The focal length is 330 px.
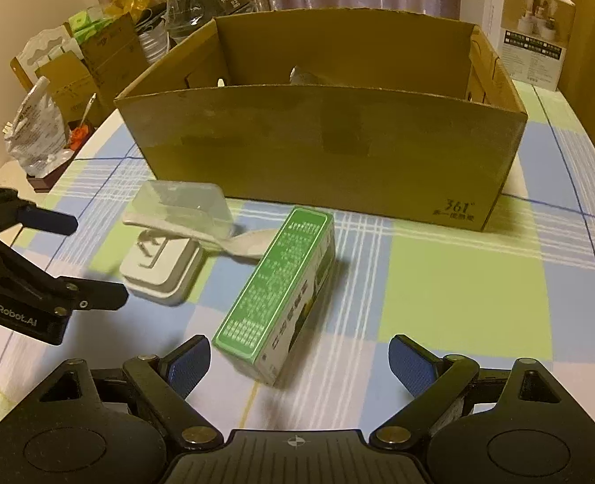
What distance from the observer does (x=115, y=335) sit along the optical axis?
25.6 cm

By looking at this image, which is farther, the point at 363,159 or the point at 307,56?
the point at 307,56

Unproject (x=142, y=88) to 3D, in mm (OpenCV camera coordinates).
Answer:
(-151, -153, 277)

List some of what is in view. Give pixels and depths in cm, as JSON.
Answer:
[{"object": "counter", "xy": [465, 289], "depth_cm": 23.9}, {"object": "green carton", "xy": [274, 294], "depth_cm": 19.5}]

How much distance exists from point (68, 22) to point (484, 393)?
5.781 feet

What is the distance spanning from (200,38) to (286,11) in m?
0.109

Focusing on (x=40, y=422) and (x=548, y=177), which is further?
(x=548, y=177)

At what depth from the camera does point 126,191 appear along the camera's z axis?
0.365 metres

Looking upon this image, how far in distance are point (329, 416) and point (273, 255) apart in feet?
0.375

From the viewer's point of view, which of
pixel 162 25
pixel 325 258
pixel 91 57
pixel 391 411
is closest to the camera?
pixel 391 411

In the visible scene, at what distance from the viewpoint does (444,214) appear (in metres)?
0.265

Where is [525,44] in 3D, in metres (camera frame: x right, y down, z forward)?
(0.367, -0.326, 0.370)

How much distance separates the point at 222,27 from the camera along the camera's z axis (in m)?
0.365

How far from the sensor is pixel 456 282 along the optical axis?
0.244 metres

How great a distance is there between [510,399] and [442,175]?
20.2 cm

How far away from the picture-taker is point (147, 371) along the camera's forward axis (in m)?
0.079

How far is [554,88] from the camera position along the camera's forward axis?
0.404 metres

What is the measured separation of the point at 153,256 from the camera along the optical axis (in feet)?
0.852
